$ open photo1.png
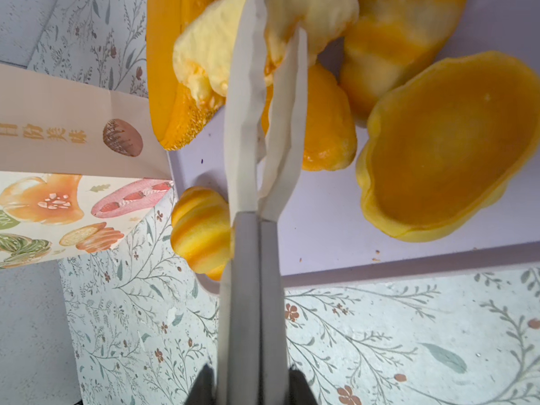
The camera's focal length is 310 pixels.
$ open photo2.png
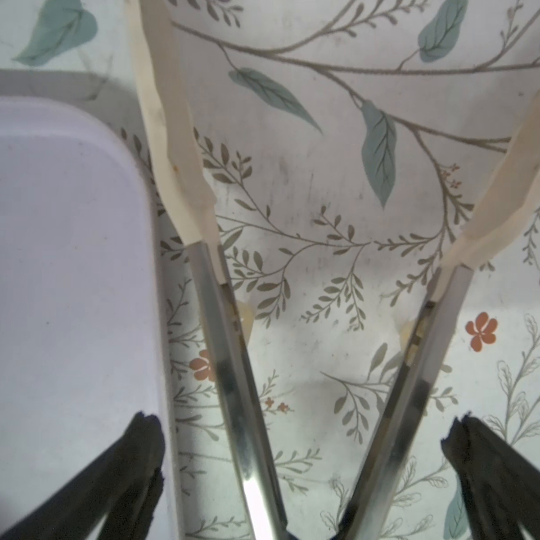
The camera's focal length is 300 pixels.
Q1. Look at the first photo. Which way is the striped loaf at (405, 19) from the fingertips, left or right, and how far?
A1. Right: 8.1 cm.

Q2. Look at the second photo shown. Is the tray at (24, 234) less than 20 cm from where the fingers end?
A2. Yes.

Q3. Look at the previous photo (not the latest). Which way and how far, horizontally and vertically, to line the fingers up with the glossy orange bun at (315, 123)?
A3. Right: 3.8 cm / up: 5.2 cm.

